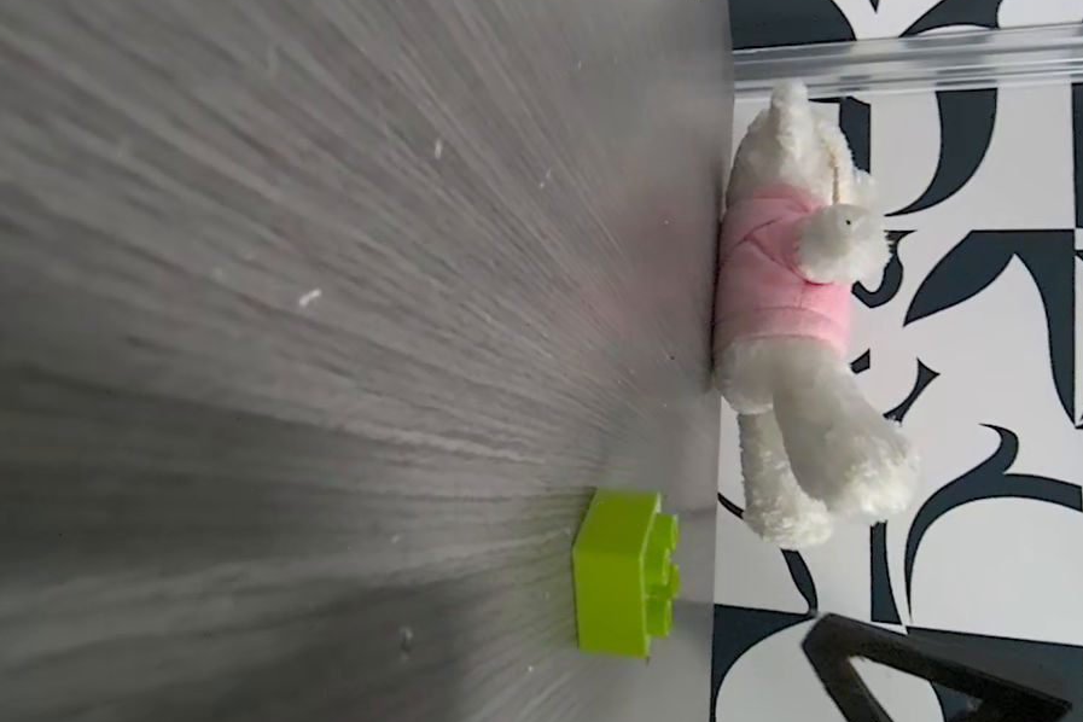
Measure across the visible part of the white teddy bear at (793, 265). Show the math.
True size ≈ 28.1 cm
Opposite edges: (770, 106), (832, 523)
Apparent size = √((832 - 770)² + (523 - 106)²) = 422 px
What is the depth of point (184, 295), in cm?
7.4
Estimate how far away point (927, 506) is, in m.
0.670
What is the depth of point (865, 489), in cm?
46.5
